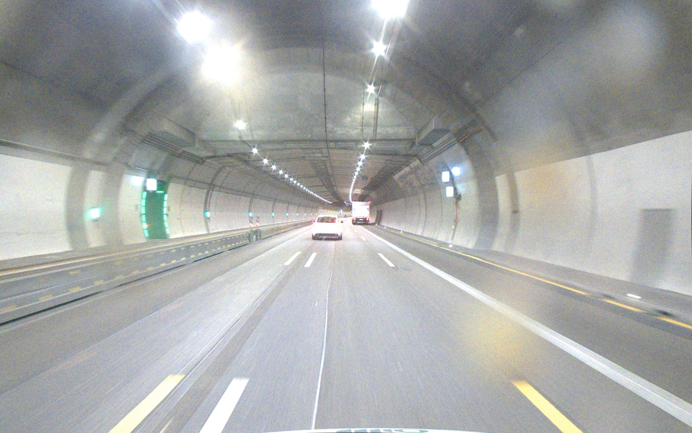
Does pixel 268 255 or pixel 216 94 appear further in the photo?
pixel 216 94

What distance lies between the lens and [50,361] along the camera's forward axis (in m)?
6.03

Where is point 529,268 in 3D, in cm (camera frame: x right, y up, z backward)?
(504, -149, -1645)

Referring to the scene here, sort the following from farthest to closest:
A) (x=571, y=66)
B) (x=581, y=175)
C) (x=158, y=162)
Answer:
(x=158, y=162), (x=581, y=175), (x=571, y=66)

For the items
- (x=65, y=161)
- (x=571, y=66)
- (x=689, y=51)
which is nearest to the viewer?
(x=689, y=51)

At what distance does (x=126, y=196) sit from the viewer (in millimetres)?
25980

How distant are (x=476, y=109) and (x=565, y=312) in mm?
13616

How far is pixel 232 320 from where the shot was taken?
8395 millimetres

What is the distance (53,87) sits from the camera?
1725cm

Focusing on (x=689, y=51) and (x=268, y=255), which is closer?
(x=689, y=51)

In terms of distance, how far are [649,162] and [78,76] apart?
16.1 m

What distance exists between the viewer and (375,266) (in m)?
17.5

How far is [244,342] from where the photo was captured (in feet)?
22.7

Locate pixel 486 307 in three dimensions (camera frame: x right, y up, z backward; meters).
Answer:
(2.28, -1.53, -9.86)

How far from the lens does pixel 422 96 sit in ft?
82.4

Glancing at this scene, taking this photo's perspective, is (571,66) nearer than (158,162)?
Yes

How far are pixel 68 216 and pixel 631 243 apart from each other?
1883cm

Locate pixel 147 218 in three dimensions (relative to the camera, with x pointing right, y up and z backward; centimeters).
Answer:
(-1104, -31, -3145)

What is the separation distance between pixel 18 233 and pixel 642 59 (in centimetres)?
1770

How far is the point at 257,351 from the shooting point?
6657mm

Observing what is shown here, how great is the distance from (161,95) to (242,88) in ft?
15.4

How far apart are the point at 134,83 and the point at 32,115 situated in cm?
464

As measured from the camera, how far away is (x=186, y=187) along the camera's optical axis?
35.3 meters
